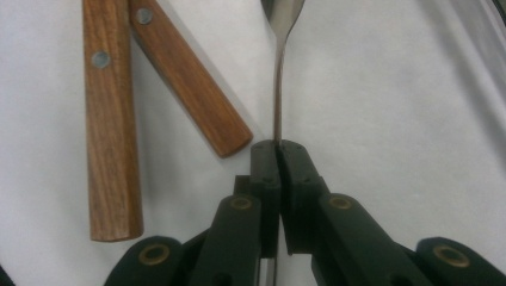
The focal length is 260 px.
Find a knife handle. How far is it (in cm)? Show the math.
Position in the image: (112, 168)
Endpoints: (87, 121), (134, 118)
Span in the image = √((134 - 87)² + (121 - 118)²) = 47 px
Actual span ≈ 1.5 cm
Distance from the camera = focal length × actual span / span in the image = 260 × 1.5 / 47 = 8.3 cm
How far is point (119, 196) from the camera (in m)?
0.086
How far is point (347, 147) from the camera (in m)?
0.113
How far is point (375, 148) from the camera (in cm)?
11.3
